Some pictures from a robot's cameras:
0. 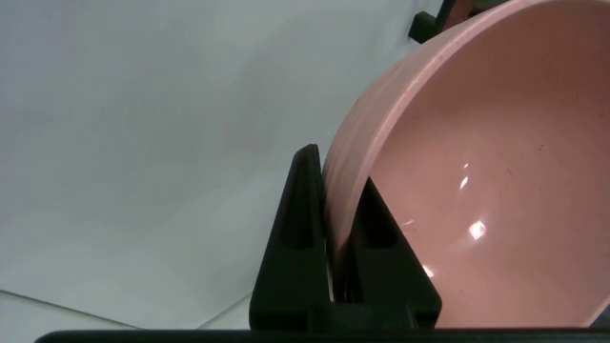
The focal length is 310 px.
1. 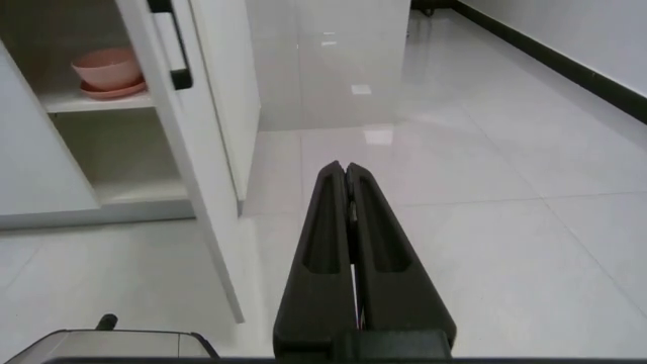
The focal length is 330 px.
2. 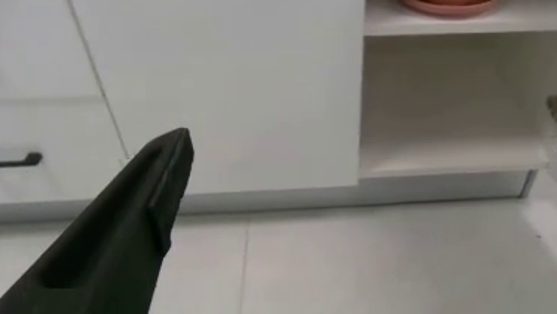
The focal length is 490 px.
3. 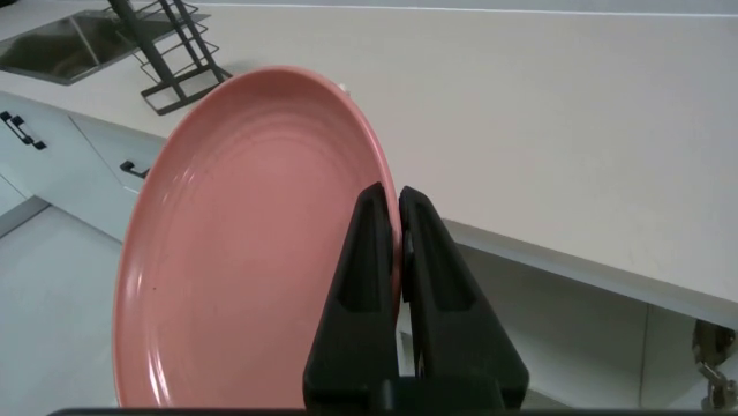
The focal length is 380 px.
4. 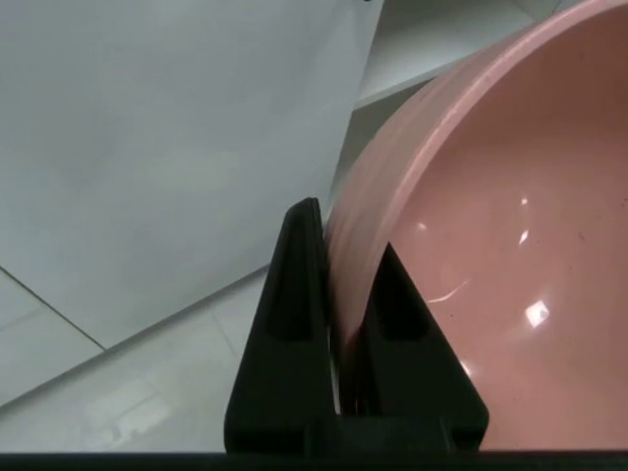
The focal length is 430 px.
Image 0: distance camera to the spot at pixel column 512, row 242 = 17.0 cm
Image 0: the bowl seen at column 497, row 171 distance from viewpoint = 16.5 cm
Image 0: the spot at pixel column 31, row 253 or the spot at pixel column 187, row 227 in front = the spot at pixel column 31, row 253
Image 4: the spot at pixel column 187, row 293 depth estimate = 57.7 cm
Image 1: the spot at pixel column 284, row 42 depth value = 123.9 cm
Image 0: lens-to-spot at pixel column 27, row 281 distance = 18.7 cm
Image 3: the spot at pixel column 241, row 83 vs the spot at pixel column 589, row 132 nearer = the spot at pixel column 241, row 83
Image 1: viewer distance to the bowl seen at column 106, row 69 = 71.0 cm
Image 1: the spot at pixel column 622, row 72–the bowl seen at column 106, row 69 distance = 192.5 cm
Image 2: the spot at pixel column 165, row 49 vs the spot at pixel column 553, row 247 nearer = the spot at pixel column 165, row 49
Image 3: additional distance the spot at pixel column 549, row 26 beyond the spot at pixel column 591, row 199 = 27.1 cm
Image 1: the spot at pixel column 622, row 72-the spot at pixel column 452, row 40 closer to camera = the spot at pixel column 622, row 72
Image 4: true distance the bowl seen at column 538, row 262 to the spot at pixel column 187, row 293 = 48.8 cm
